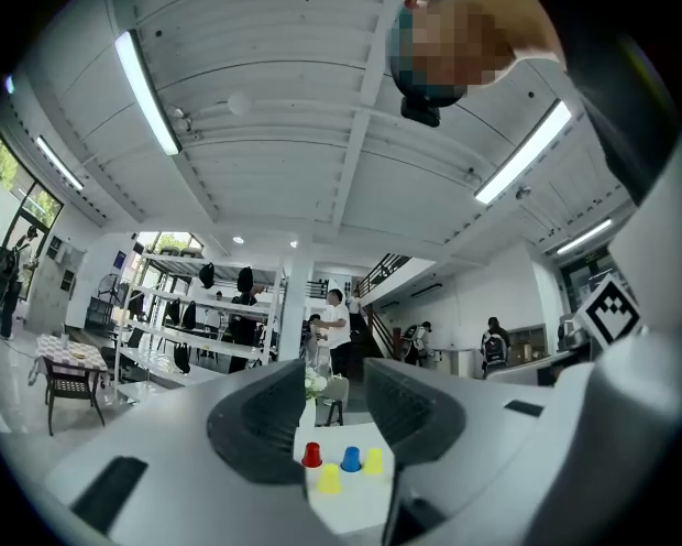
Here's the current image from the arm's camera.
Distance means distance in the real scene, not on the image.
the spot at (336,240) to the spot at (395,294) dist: 315 cm
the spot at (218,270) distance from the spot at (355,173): 199 cm
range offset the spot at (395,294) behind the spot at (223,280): 282 cm
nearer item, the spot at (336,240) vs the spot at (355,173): the spot at (355,173)
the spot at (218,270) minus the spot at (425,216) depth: -41 cm
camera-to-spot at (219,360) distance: 324 cm
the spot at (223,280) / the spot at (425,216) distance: 299 cm
